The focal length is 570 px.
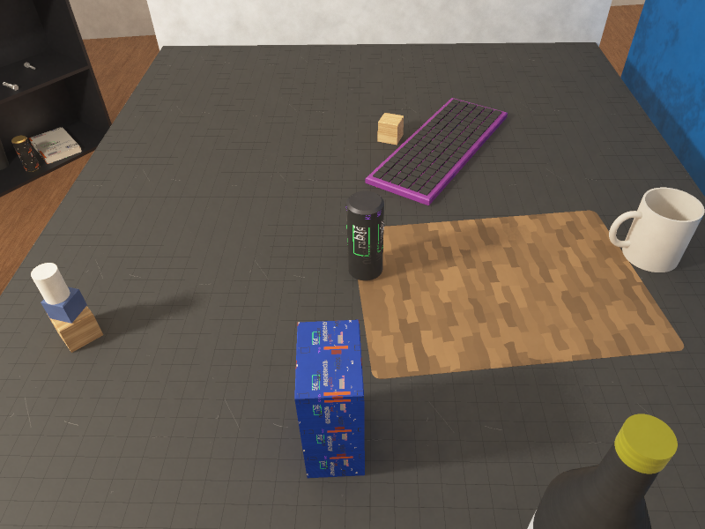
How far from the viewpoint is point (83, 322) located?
29.80 inches

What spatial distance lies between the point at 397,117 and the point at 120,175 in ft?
1.787

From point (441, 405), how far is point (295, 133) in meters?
0.689

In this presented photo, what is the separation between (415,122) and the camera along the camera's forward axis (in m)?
1.198

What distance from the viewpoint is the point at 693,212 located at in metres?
0.838

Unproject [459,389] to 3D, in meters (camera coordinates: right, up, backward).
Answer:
(0.135, -0.157, -0.717)

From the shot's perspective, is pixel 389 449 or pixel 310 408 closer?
pixel 310 408

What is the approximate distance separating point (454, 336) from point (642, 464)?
447 mm

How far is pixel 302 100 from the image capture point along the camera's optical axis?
4.192 feet

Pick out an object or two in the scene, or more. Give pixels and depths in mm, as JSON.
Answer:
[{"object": "block", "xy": [390, 128], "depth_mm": 1115}, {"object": "mug", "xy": [657, 233], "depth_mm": 818}, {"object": "cylinder", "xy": [50, 283], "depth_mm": 705}]

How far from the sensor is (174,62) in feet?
4.725

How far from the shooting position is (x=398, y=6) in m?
1.431

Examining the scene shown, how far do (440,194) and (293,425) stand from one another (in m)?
0.512

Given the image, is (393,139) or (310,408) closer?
(310,408)

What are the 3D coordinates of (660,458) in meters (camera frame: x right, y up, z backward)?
(0.177, -0.112, -0.326)

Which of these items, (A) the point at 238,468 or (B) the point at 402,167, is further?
(B) the point at 402,167

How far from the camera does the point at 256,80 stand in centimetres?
135.6

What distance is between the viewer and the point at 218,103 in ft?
4.187
